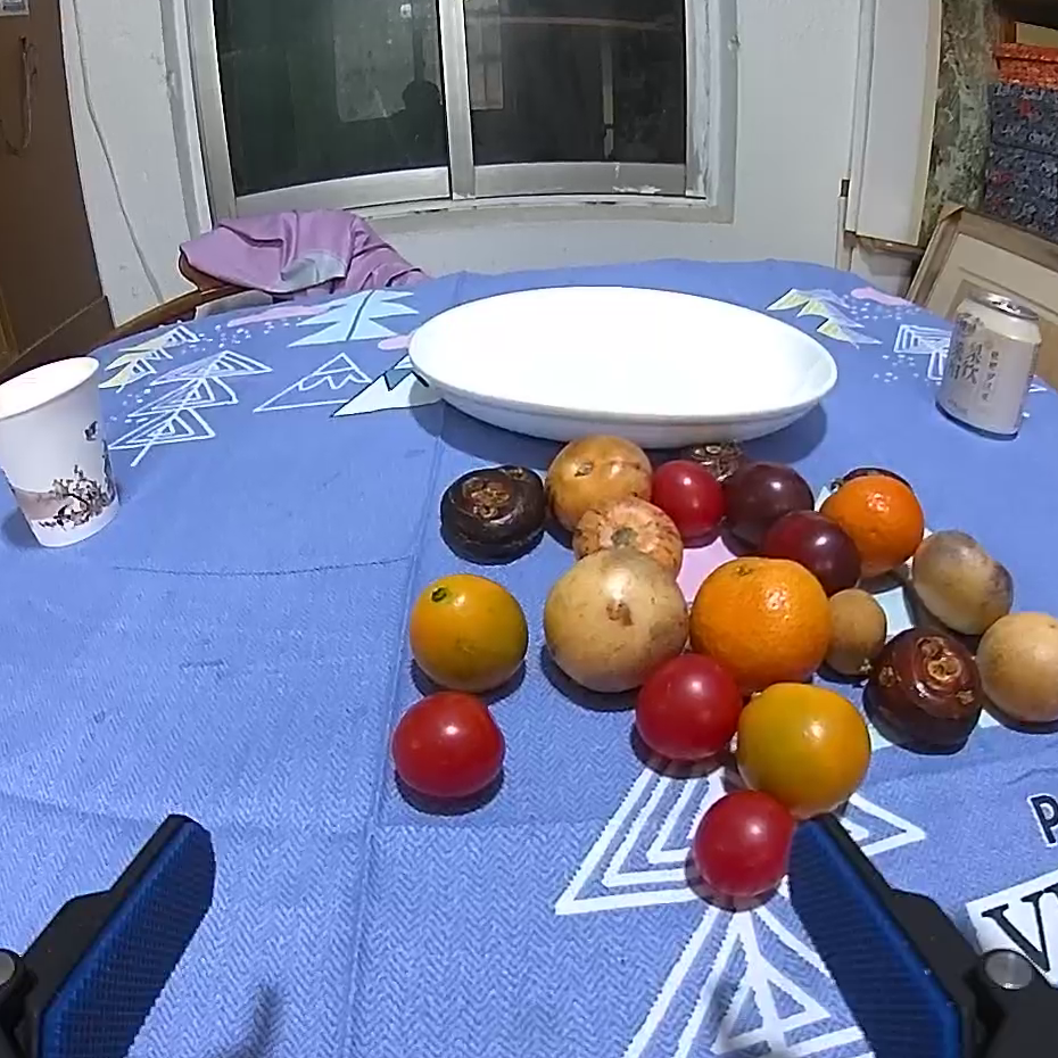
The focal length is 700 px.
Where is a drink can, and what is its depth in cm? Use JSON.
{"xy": [999, 332], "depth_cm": 33.3}
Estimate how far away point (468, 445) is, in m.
0.363
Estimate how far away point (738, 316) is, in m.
0.447
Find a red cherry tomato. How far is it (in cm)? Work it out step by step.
Location: (689, 707)
Edge pixels: (671, 758), (705, 658)
Size in the image = √((705 − 671)² + (758 − 658)²) = 106 px
Physical size ≈ 3.0 cm
Distance from the camera = focal length × physical size ÷ size in the image = 700 × 3.0 ÷ 106 = 19.8 cm
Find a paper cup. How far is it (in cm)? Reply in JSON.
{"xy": [39, 424], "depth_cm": 27.3}
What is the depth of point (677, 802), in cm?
19.4
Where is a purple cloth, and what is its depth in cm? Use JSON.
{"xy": [304, 255], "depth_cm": 103.1}
